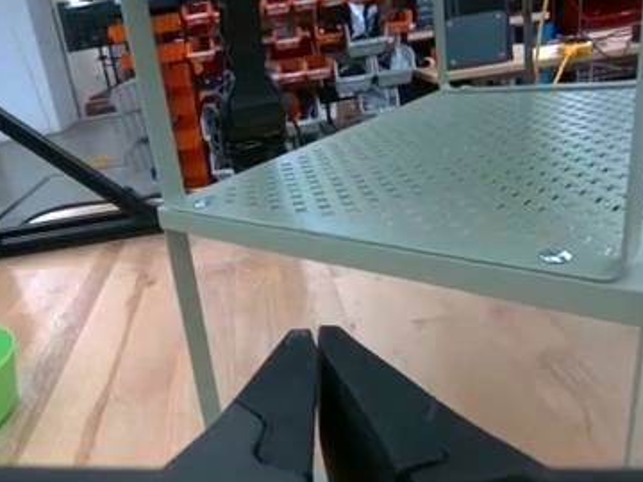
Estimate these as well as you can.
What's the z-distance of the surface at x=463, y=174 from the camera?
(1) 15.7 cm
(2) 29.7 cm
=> (2)
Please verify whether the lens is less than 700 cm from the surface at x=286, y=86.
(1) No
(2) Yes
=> (2)
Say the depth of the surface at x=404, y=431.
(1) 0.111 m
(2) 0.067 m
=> (2)
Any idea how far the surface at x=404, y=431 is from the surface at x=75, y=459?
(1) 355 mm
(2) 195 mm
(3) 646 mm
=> (1)
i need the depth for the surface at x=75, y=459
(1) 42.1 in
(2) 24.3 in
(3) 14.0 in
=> (3)
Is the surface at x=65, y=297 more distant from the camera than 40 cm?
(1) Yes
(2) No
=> (1)
